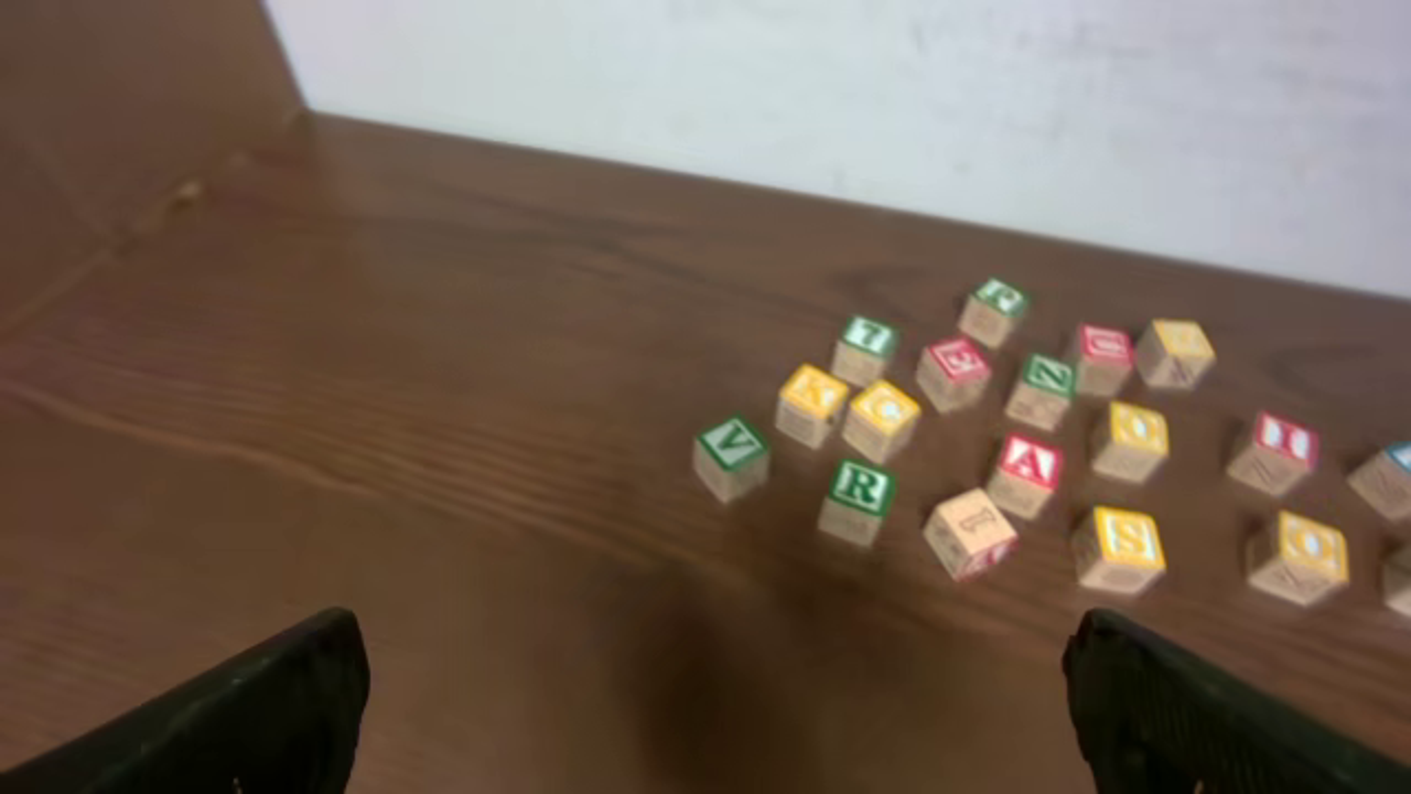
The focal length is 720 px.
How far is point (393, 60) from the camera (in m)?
0.61
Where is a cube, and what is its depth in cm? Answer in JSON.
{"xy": [1295, 552], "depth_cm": 35.0}
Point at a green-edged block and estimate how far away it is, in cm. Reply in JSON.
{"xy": [865, 486], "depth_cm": 36.8}
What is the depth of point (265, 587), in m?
0.35
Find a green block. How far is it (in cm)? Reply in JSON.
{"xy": [997, 294], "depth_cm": 46.8}
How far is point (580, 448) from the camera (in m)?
0.42
